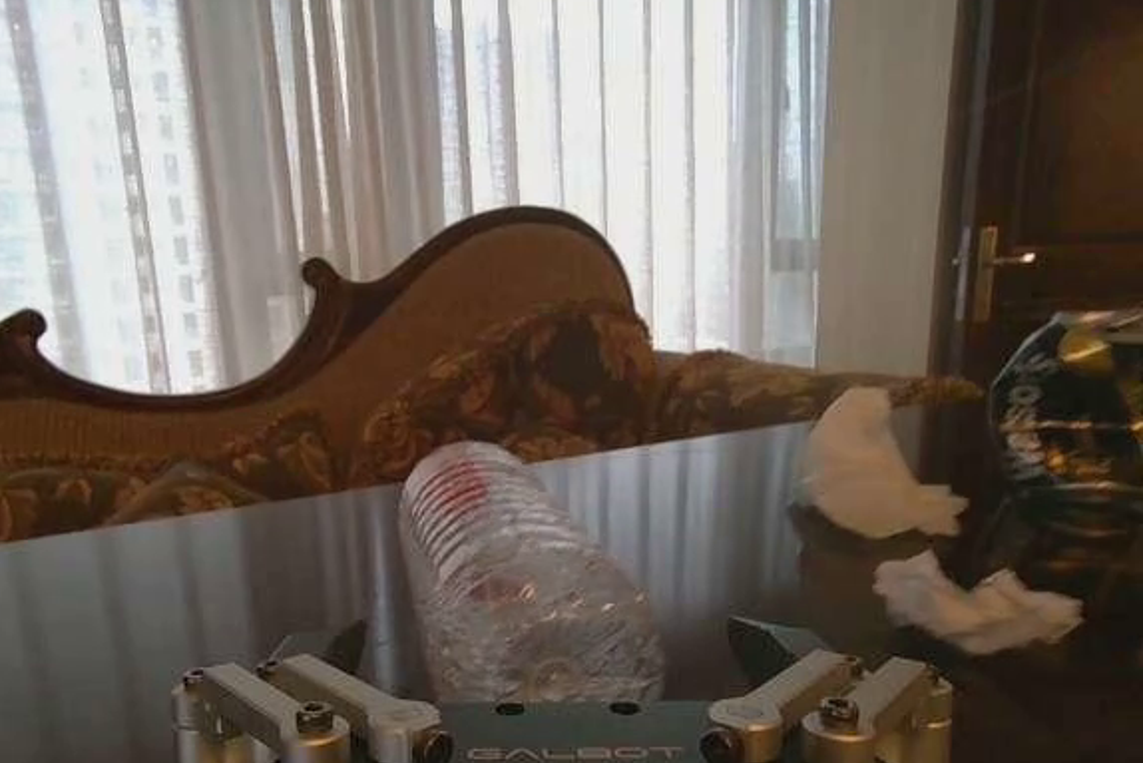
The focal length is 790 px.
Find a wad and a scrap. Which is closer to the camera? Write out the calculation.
Wad: at (863, 471), depth ≈ 40.5 cm
Scrap: at (976, 606), depth ≈ 27.0 cm
Comparison: 27.0 < 40.5
Answer: scrap
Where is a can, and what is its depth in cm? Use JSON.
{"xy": [1064, 417], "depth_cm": 42.5}
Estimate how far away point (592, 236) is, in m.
1.935
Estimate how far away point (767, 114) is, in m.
2.922
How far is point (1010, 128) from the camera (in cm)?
194.6
